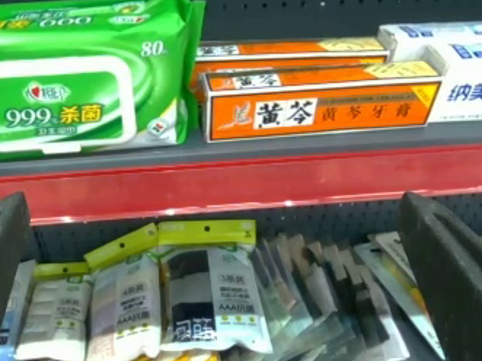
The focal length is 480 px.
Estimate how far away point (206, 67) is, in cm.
41.1
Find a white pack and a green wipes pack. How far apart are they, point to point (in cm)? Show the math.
White pack: at (53, 339), depth: about 68.0 cm
Green wipes pack: at (50, 77), depth: about 33.2 cm
Gap across the image: about 28.1 cm
Depth gap = 68.0 - 33.2 = 34.8 cm
Straight-line distance = sqrt(gap across the image^2 + depth gap^2) = sqrt(28.1^2 + 34.8^2) = 44.7 cm
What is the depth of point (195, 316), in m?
0.672
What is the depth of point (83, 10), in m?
0.346
